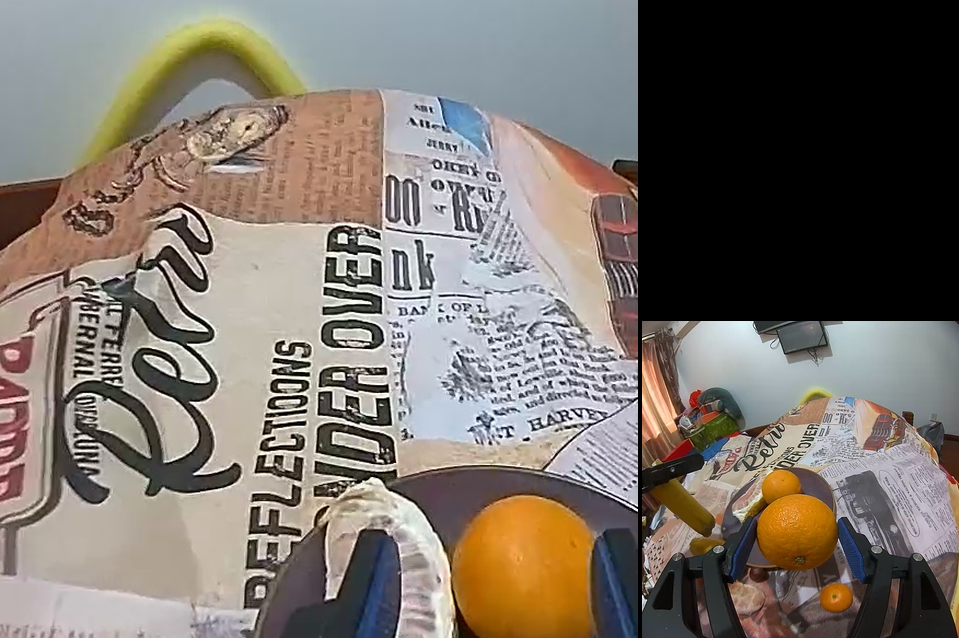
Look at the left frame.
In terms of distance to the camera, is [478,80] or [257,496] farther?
[478,80]

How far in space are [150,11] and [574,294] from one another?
3.841 ft

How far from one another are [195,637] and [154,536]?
56 millimetres

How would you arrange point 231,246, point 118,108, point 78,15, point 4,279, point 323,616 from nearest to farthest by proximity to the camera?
1. point 323,616
2. point 231,246
3. point 4,279
4. point 78,15
5. point 118,108

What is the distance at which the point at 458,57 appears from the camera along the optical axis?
56.13 inches

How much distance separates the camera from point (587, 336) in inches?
16.49

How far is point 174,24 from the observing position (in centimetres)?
130.6

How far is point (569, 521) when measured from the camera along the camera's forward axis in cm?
22.8

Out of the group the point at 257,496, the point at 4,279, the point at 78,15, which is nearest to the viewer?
the point at 257,496

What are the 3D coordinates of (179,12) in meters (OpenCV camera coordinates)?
(-0.324, -0.632, 1.293)

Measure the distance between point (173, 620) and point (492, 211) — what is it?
43.4 centimetres

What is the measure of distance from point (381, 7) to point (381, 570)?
142.3 cm

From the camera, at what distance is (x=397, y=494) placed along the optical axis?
0.28 meters

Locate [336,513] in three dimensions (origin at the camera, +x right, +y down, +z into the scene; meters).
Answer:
(0.005, 0.078, 0.263)

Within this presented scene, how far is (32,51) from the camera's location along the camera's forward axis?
4.204ft

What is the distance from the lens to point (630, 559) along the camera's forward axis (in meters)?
0.10

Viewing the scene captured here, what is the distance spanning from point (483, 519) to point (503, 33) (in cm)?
141.4

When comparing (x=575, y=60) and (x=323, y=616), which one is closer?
(x=323, y=616)

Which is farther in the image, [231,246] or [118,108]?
[118,108]

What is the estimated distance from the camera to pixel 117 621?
0.23m

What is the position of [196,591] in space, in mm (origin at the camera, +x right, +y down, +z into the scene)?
(-54, 106, 252)

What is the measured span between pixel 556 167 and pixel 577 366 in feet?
1.02

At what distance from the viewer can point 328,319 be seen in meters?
0.45
